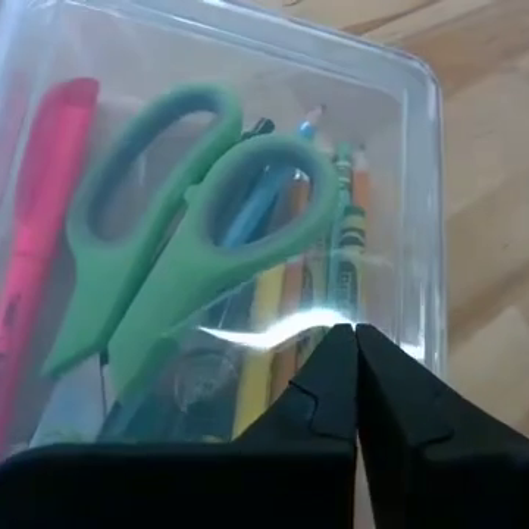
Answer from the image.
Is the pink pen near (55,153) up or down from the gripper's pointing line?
up
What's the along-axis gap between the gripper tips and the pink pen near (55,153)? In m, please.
0.029 metres
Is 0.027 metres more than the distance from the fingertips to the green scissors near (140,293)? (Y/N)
N
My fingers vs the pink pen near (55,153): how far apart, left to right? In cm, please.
left by 7.8 centimetres
